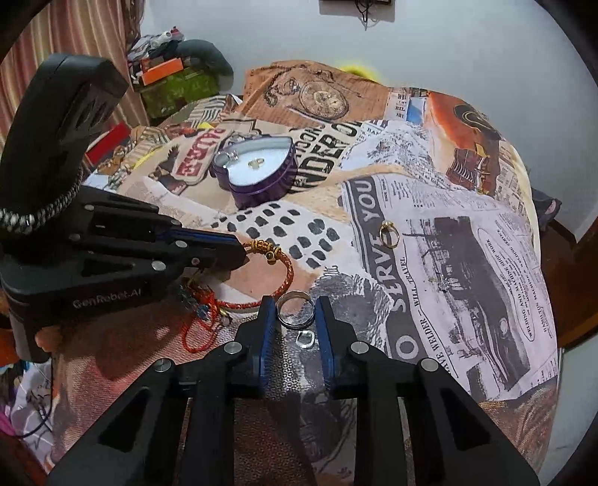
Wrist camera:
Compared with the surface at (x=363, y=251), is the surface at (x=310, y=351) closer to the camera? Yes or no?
yes
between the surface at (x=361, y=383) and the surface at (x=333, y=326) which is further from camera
The surface at (x=333, y=326), I'd say.
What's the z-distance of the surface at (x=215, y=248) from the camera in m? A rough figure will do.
0.14 metres from the camera.
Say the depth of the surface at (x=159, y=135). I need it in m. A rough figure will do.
Approximately 0.79 metres.
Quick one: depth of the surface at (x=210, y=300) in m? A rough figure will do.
Depth: 0.13 metres.
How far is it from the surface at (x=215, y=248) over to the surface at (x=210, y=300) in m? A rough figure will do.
About 0.03 metres, straight-line.
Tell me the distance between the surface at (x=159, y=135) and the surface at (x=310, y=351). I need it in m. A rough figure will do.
It's about 1.04 metres.
